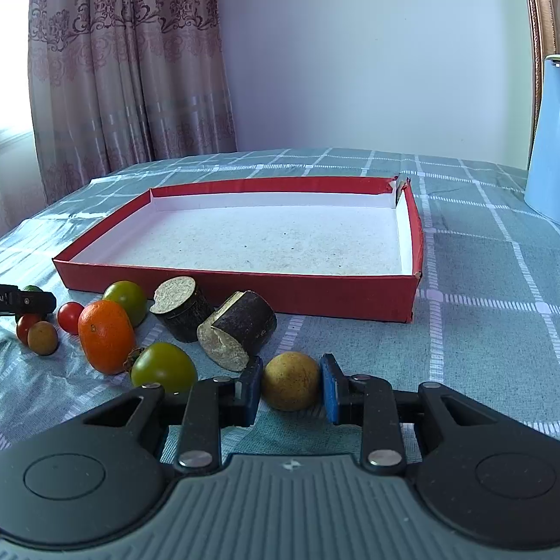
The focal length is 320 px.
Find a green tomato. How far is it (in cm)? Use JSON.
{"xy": [166, 364], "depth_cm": 14.5}
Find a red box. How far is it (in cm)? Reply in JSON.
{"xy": [338, 222], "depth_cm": 31.5}
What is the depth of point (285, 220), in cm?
32.8
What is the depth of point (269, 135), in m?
1.271
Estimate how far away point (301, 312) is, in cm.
20.8
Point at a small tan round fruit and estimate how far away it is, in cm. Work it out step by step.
Pixel: (290, 384)
Endpoints: (289, 411), (291, 351)
Apparent size = sqrt((291 - 289)^2 + (411 - 351)^2) = 60 px
Physical size ≈ 2.5 cm
Distance from the camera = focal length * physical size / apparent size = 320 * 2.5 / 60 = 13.3 cm
